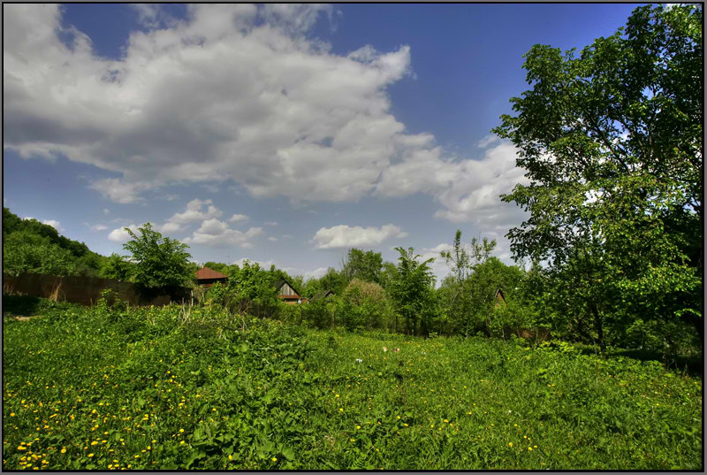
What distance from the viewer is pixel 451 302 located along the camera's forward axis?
64.9ft

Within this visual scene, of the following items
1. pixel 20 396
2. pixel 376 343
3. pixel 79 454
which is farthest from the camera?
pixel 376 343

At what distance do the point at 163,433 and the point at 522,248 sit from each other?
41.8 ft

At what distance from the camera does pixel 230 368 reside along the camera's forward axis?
20.5 feet

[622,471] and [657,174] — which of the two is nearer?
[622,471]

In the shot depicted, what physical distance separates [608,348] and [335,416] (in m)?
10.3

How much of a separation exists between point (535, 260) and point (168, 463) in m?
12.9

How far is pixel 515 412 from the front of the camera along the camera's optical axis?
527 cm

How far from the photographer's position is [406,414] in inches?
187

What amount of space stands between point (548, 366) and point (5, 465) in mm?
9040

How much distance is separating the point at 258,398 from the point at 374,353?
5349mm

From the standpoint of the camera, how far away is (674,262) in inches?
363

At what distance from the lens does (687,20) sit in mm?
8953

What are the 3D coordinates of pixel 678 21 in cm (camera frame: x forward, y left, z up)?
(924, -887, 589)

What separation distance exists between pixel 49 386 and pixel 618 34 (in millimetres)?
16598

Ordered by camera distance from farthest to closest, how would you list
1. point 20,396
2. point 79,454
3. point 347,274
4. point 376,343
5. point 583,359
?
point 347,274 > point 376,343 > point 583,359 > point 20,396 > point 79,454

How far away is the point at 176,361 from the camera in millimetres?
6664

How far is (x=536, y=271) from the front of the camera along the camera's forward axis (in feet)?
42.4

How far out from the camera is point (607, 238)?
9.48 metres

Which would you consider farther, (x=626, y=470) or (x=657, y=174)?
(x=657, y=174)

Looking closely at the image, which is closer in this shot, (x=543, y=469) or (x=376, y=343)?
(x=543, y=469)

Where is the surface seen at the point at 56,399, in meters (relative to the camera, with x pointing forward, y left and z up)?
(4.96, 4.36, -2.37)

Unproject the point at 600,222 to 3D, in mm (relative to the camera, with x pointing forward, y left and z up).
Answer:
(9539, -6964, 424)
